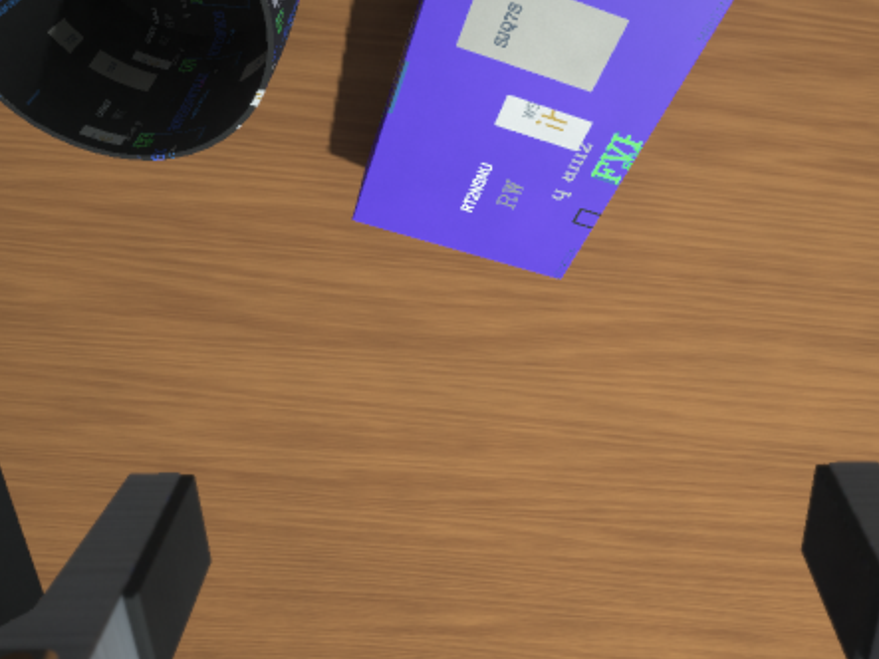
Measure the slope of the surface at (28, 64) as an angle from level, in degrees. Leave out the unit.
89
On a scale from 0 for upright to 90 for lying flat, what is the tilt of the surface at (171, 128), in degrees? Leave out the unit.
1
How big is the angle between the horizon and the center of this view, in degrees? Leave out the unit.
47
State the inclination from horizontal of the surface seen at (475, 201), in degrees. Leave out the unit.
10
